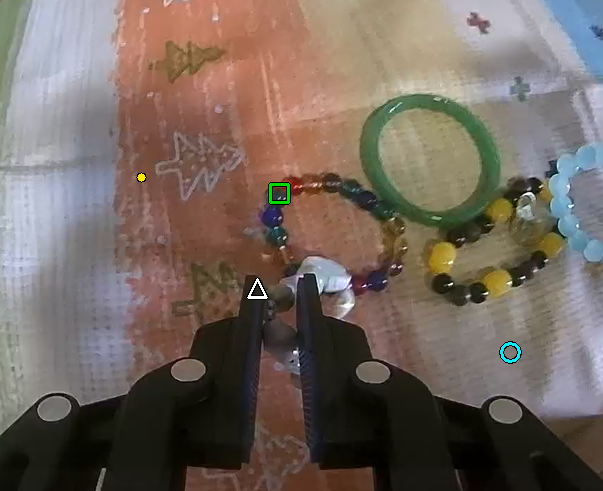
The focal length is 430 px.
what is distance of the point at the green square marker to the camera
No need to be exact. 196 mm.
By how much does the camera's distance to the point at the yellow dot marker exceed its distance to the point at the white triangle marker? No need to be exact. 72 mm.
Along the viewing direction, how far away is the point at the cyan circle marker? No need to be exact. 183 mm.
